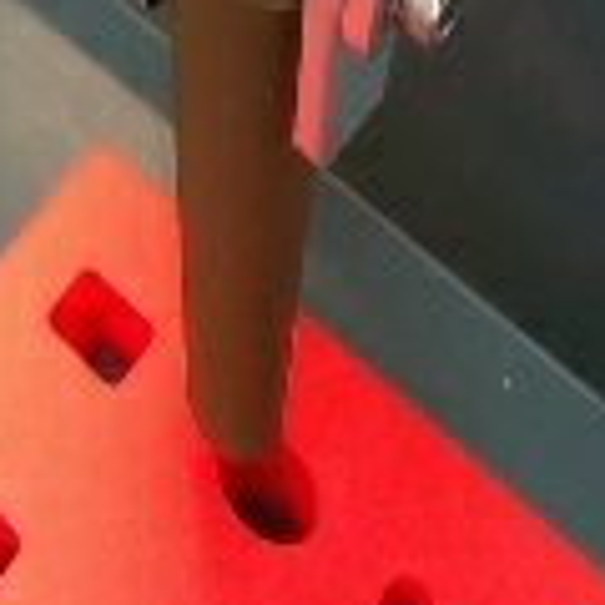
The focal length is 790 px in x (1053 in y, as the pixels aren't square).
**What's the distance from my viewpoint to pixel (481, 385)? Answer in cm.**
Approx. 35.1 cm

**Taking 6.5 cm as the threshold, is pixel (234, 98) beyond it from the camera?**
Yes

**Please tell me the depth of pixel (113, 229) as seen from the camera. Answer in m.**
Approx. 0.303 m

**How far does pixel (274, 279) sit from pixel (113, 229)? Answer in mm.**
Approx. 135 mm

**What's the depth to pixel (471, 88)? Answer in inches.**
Approx. 12.7 in

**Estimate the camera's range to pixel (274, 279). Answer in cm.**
Approx. 18.8 cm

